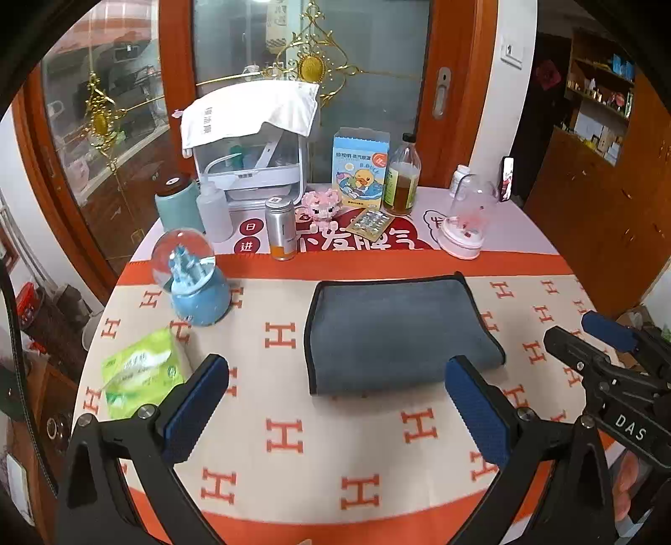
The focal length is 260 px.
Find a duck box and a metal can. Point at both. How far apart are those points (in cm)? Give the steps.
Duck box: pixel (361, 168), depth ≈ 53.1 cm
Metal can: pixel (280, 229), depth ≈ 42.8 cm
Offset in the image plane ≈ 22.3 cm
Depth offset = 53.1 - 42.8 = 10.3 cm
Distance = sqrt(offset in the image plane^2 + depth offset^2) = sqrt(22.3^2 + 10.3^2) = 24.6 cm
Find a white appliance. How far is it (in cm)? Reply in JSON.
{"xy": [252, 147], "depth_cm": 48.2}
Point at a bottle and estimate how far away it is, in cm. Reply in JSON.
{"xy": [401, 180], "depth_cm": 52.2}
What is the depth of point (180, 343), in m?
0.33
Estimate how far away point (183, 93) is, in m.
0.44
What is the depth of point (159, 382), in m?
0.25
